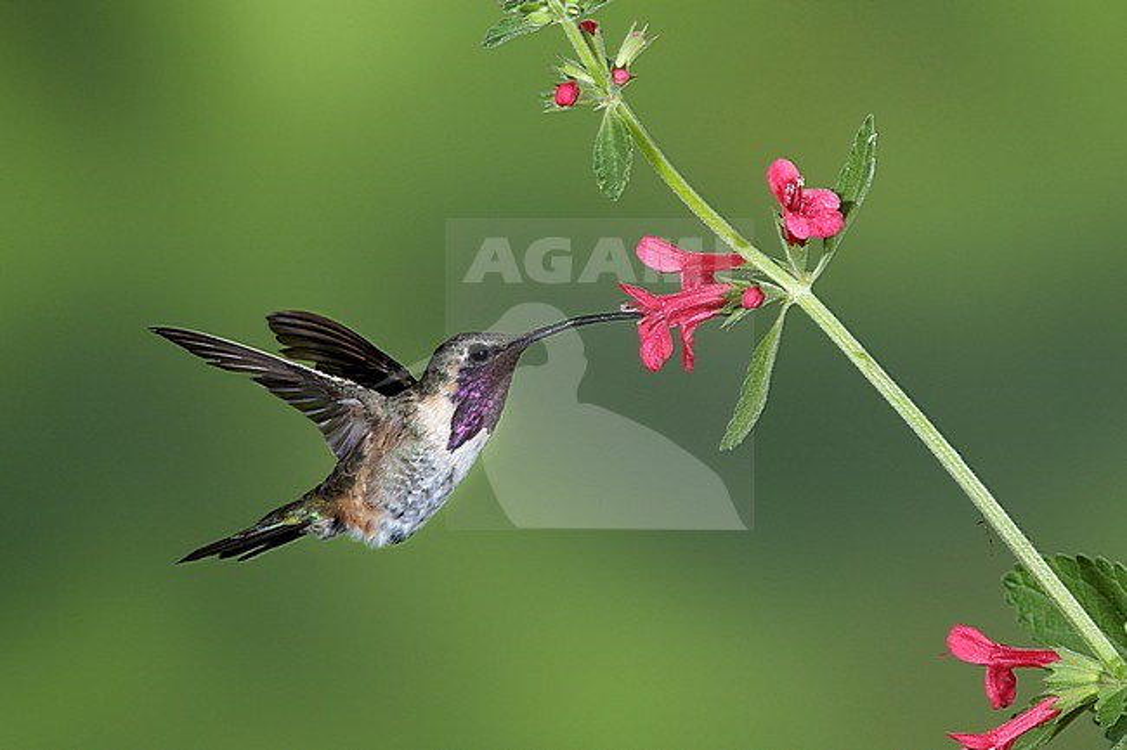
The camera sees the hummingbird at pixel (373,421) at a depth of 0.394 m.
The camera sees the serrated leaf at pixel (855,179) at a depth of 0.321 m.
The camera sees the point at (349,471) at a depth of 0.395 m.
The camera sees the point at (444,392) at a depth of 0.371 m.
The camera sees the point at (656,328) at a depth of 0.337 m.
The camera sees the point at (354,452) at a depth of 0.397 m.
